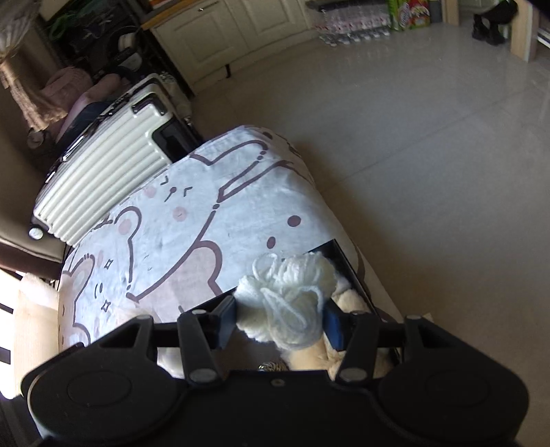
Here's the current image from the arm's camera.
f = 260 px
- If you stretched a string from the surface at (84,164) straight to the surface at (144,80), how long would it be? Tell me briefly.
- ~10.3in
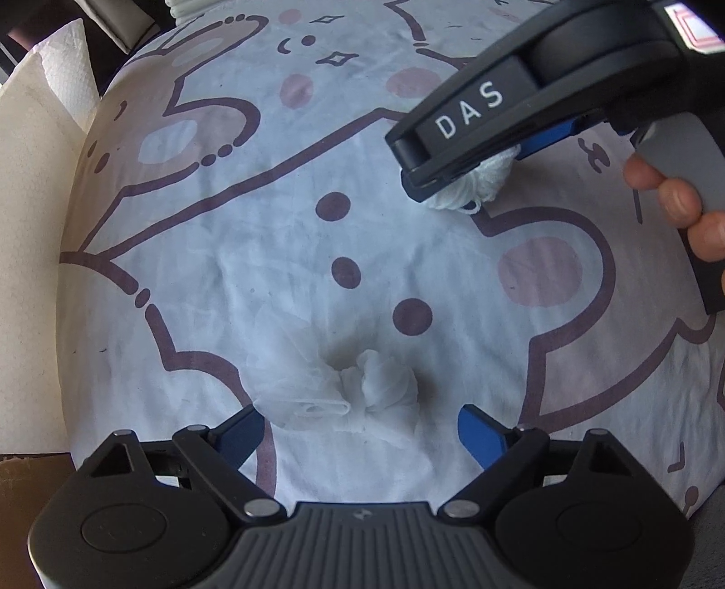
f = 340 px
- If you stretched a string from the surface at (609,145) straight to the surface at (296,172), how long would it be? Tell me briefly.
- ~10.3in
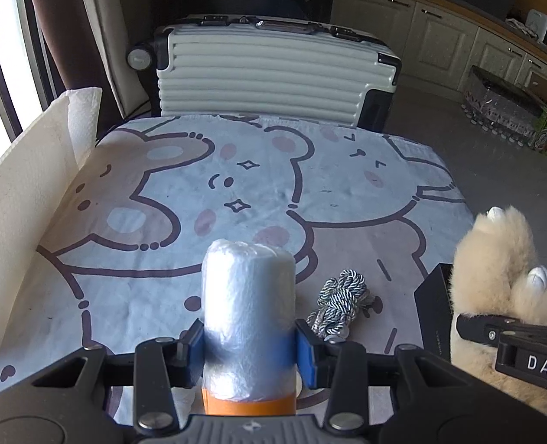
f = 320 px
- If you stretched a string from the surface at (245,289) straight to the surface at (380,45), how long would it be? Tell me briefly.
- ~27.0in
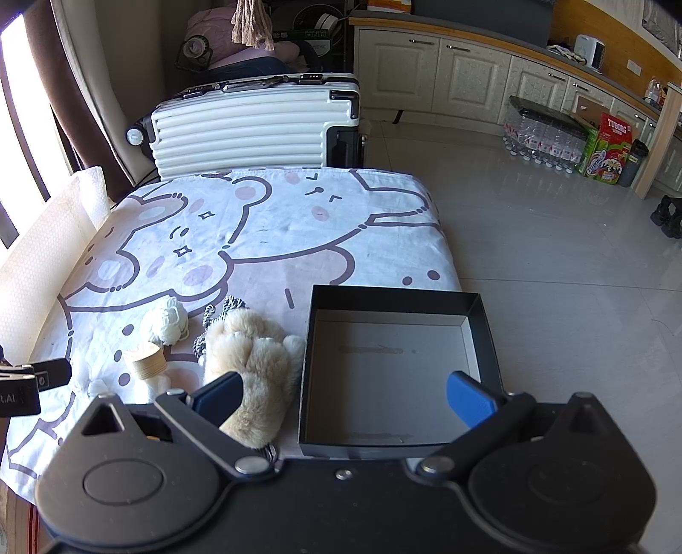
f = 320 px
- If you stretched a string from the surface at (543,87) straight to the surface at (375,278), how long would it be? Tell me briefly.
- ~58.1in
